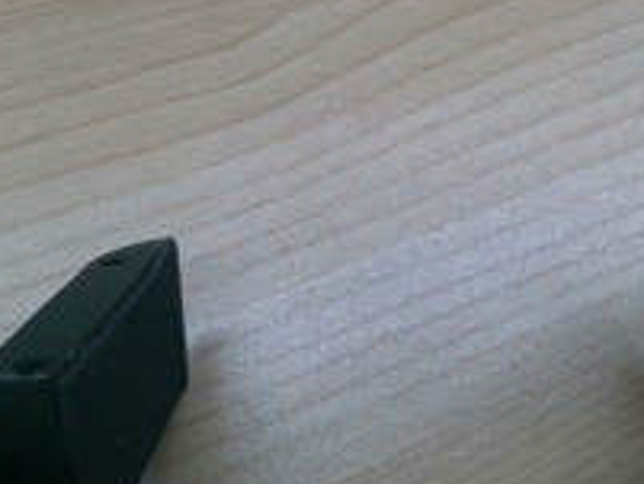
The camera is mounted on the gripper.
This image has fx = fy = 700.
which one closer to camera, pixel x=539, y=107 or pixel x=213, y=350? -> Pixel x=213, y=350
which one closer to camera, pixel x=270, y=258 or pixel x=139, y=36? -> Pixel x=270, y=258
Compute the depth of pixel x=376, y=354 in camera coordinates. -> Around 4.5 in
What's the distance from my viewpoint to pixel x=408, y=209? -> Around 5.0 in
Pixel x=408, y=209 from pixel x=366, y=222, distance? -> Around 0.3 in
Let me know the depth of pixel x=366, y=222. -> Around 4.9 in
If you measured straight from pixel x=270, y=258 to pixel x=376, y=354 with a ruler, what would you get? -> Around 1.0 in
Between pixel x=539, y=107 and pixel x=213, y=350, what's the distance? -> Around 3.1 in
